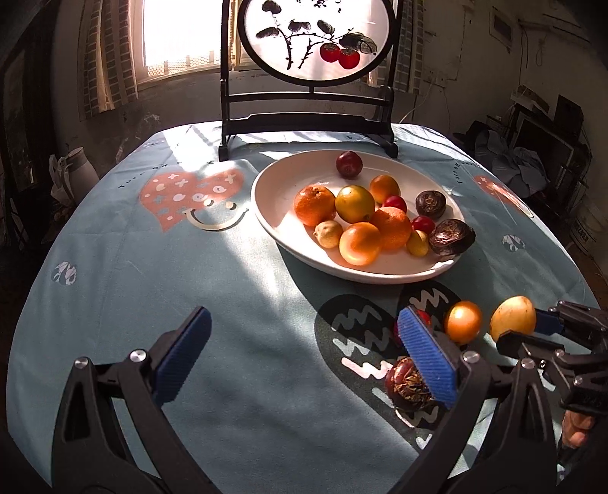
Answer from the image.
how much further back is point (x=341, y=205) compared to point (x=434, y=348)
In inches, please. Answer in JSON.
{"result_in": 5.7}
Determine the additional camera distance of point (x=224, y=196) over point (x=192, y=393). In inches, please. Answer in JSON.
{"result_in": 6.6}
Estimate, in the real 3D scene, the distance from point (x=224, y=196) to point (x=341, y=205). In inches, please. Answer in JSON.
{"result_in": 6.4}
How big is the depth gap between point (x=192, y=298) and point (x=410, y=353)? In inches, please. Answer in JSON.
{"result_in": 3.5}
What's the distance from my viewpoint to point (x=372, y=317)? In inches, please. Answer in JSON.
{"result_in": 7.0}
